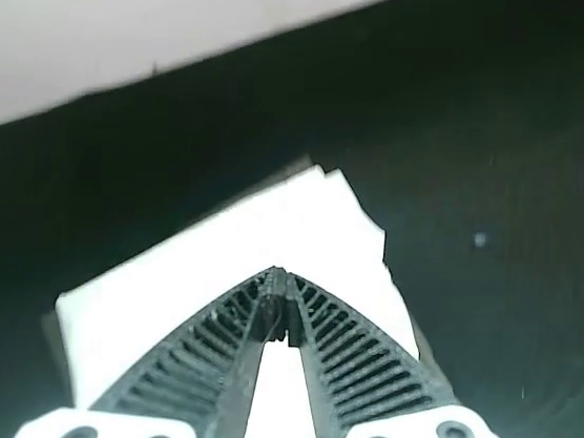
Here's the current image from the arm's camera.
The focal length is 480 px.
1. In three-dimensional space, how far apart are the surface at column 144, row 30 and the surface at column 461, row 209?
237 millimeters
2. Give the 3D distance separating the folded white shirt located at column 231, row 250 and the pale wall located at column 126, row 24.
160 millimeters
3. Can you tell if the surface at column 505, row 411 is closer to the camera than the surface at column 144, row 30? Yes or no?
yes
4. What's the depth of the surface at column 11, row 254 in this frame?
303 millimeters
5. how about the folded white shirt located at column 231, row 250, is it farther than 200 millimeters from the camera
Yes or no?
yes
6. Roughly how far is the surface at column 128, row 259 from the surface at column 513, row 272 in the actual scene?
233 millimeters
